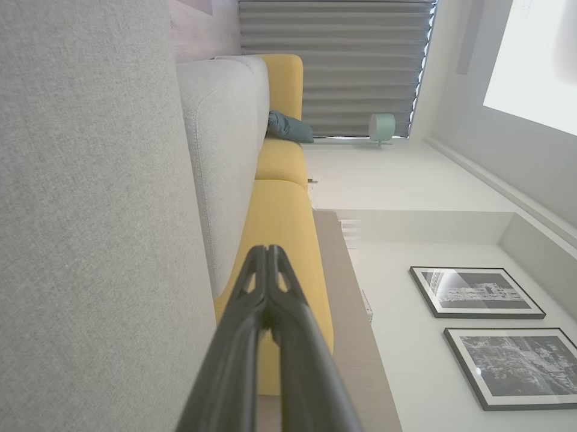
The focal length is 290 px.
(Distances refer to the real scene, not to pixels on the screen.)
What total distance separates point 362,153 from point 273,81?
127.5 centimetres

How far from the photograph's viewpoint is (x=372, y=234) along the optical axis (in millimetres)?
2332

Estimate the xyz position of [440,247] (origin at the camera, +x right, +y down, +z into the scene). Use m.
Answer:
(1.167, 0.245, 2.336)

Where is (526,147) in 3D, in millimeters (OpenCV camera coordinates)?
(1902, -550, 2450)

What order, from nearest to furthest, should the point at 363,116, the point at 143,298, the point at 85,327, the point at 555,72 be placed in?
the point at 85,327 < the point at 143,298 < the point at 555,72 < the point at 363,116

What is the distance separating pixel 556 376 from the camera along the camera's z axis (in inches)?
53.63

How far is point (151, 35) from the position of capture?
0.929 feet

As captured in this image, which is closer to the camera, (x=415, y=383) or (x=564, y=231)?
(x=415, y=383)

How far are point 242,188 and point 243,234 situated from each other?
0.31 meters

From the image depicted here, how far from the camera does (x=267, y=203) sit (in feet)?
4.89

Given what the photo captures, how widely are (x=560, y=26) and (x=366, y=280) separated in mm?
2226

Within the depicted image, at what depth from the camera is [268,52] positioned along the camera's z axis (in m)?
3.39

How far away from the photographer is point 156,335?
26.7 cm

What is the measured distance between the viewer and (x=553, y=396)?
1.27 meters

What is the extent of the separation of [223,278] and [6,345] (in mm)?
697

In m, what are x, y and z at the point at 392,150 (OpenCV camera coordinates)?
(1.199, -0.761, 3.524)

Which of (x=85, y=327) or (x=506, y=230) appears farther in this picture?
(x=506, y=230)

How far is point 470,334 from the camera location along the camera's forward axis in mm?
1569

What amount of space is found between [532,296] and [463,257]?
47.5cm

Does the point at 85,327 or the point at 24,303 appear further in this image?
the point at 85,327

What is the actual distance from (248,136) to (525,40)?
2.60 meters

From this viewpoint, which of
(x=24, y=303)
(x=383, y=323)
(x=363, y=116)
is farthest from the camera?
(x=363, y=116)

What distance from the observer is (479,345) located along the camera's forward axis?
1505 mm
